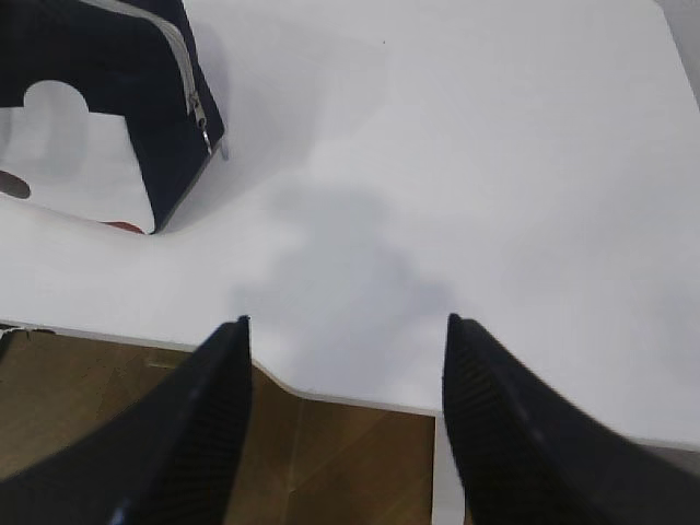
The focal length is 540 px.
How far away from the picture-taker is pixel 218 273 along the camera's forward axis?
450 millimetres

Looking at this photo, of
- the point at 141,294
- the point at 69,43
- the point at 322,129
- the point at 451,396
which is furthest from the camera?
the point at 322,129

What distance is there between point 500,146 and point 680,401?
28.4 centimetres

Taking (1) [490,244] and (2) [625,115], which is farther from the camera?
(2) [625,115]

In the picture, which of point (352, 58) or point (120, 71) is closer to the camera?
point (120, 71)

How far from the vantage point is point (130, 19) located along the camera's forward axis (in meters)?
0.348

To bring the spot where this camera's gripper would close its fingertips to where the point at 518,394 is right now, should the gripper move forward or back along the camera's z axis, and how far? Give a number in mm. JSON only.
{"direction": "back", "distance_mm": 35}

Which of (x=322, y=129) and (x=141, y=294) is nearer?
(x=141, y=294)

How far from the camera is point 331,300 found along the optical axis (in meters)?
0.446

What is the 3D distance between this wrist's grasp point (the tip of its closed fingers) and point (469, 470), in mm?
35

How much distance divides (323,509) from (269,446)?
0.175m

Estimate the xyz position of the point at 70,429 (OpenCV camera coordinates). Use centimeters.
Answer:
(-60.9, 40.3, 116.9)

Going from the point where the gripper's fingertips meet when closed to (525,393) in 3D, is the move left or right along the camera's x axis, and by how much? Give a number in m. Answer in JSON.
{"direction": "right", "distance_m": 0.029}

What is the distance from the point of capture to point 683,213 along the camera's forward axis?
531 millimetres

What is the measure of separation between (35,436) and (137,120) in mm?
1059

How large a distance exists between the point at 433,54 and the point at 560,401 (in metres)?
0.606

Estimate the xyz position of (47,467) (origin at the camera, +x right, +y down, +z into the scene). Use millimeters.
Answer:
(-38, 28, 67)

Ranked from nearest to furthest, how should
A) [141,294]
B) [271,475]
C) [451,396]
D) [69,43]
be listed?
[451,396] → [69,43] → [141,294] → [271,475]

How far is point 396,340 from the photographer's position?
43.1 cm

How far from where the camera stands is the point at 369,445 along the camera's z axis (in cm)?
122.6

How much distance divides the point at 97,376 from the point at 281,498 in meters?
0.498

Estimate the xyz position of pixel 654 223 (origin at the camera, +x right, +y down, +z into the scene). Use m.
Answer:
(0.291, -0.018, 0.522)

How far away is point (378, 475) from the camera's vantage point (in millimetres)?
1195

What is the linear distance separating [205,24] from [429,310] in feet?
1.394

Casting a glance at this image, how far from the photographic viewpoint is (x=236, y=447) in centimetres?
10.7

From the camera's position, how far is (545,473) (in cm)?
6.8

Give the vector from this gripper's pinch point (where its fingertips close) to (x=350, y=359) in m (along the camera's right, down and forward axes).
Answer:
(0.000, 0.066, 0.298)
